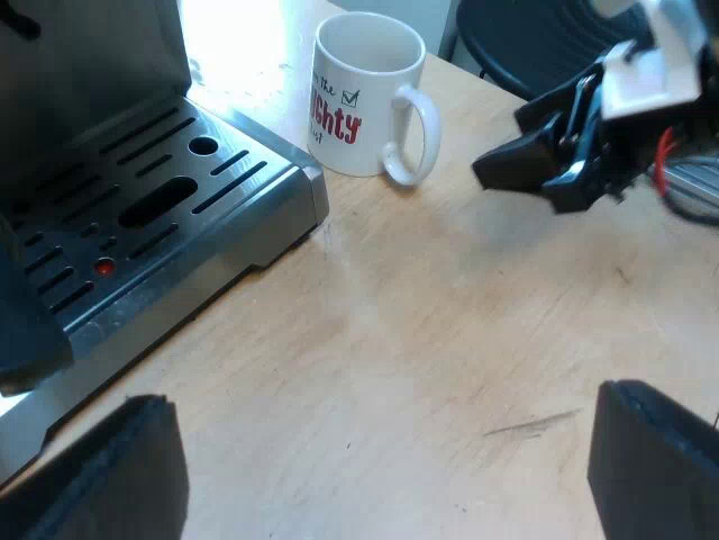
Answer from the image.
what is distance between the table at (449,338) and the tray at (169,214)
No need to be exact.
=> Approximately 19 cm
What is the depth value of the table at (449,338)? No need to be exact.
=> Approximately 45 cm
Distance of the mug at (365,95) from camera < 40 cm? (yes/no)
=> No
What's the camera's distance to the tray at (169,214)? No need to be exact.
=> Approximately 40 cm
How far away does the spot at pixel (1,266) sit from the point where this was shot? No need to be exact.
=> Approximately 19 cm
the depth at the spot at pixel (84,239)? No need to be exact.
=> Approximately 38 cm
